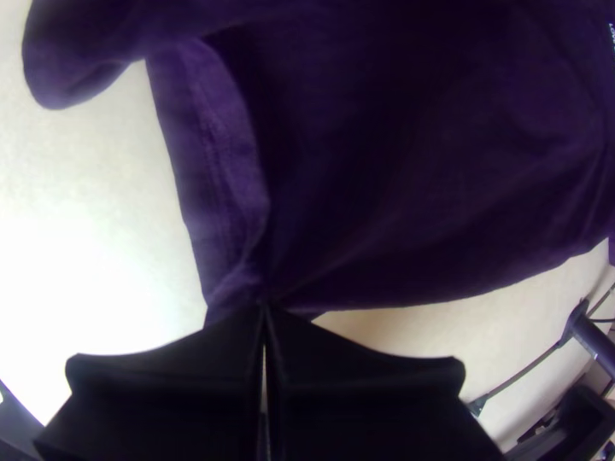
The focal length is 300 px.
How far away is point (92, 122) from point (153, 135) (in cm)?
3.3

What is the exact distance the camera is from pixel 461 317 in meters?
0.173

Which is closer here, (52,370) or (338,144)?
(338,144)

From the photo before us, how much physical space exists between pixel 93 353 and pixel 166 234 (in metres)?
0.109

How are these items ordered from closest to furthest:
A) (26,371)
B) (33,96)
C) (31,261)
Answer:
(33,96) < (31,261) < (26,371)

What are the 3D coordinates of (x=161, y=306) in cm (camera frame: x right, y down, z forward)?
(-7.6, 4.1, 13.8)

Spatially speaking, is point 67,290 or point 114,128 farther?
point 67,290

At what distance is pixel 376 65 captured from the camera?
0.369ft

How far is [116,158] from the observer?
0.360 feet

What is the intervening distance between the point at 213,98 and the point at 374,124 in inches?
2.75

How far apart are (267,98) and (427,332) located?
16.3 centimetres

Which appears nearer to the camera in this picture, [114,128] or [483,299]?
[114,128]

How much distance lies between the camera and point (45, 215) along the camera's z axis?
0.110 m

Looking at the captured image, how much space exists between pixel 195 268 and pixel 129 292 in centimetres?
4.2

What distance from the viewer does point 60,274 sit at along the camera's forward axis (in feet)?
0.401

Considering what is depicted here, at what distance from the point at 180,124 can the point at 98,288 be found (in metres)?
0.100

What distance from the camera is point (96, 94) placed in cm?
9.8

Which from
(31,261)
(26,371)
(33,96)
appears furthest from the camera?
(26,371)

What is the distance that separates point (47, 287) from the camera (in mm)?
123

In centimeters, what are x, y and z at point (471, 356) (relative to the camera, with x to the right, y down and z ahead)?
(13.3, 9.6, 19.2)

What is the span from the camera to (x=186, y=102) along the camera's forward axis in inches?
4.24

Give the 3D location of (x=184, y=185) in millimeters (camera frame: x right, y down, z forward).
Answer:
(-53, -20, 120)

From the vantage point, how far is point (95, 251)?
122mm
